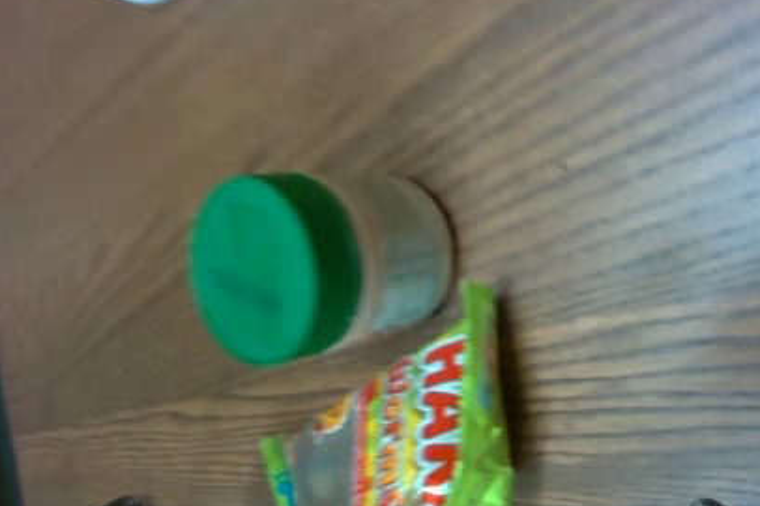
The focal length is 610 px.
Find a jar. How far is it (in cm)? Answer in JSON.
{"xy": [319, 252], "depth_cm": 19.1}
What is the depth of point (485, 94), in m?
0.237
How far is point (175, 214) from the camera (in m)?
0.371
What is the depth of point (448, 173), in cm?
25.2
